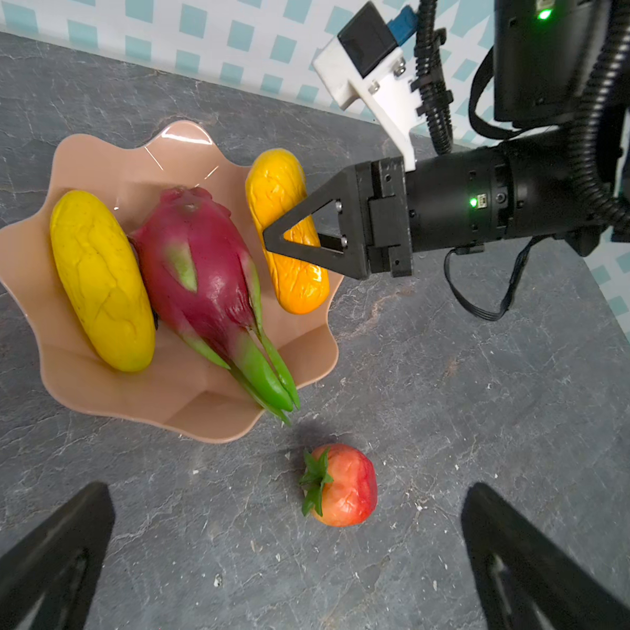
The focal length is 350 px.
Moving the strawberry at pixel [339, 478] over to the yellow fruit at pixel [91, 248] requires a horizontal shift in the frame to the left.
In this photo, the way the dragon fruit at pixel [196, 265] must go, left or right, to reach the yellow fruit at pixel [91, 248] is left.
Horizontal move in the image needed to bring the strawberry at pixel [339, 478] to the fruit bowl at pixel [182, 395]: left.
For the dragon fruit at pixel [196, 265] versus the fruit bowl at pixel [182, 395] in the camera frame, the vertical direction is up.
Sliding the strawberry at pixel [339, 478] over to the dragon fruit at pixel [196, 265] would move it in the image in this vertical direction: up.
